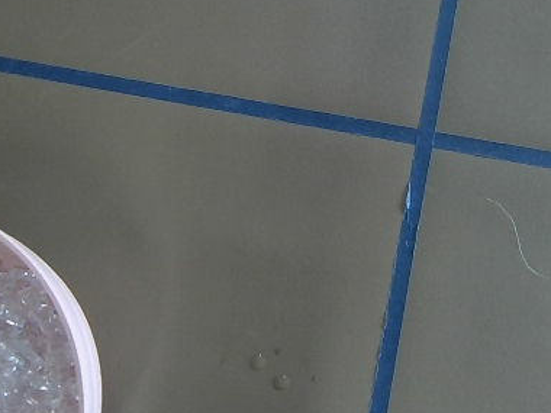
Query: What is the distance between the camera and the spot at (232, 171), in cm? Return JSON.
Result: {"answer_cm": 41.3}
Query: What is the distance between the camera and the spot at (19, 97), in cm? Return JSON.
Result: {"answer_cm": 43.4}
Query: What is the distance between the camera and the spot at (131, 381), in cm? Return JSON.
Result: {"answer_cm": 40.7}
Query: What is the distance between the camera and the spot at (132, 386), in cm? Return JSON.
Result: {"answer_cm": 40.7}
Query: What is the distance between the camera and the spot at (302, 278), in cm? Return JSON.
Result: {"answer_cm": 40.2}
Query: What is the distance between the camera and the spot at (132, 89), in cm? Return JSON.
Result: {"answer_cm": 42.6}
